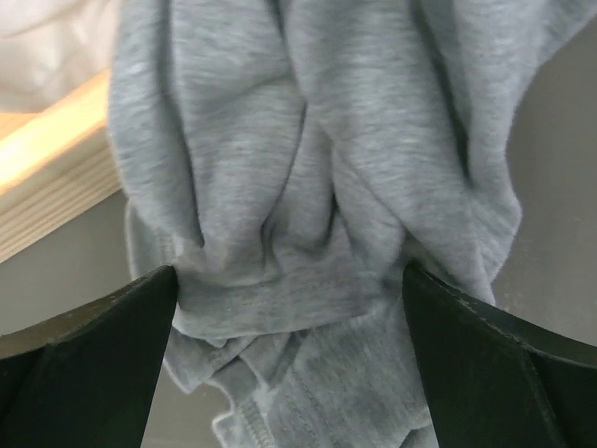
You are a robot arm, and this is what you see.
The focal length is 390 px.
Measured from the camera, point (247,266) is 0.133 metres away.
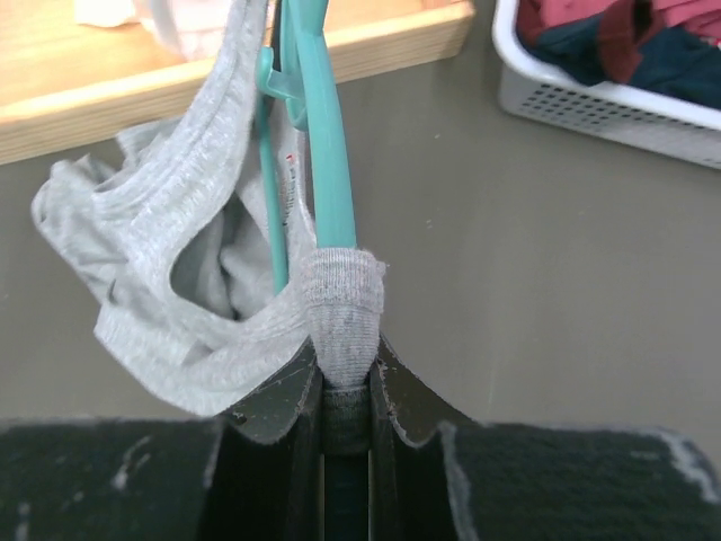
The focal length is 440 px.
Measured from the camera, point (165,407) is 0.343 metres away.
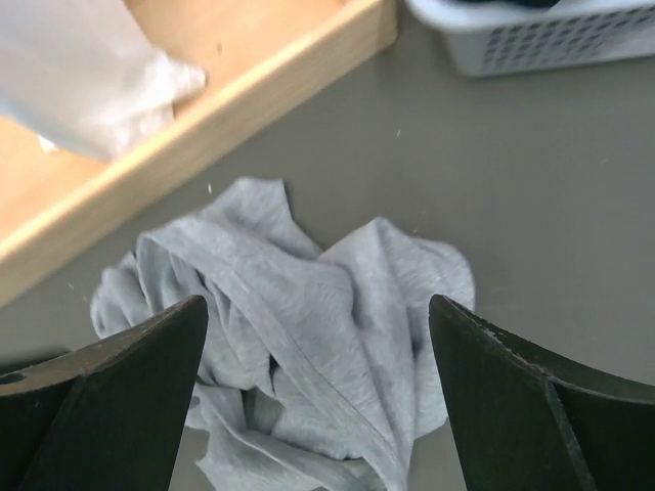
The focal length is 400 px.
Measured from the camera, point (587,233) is 0.272 metres away.
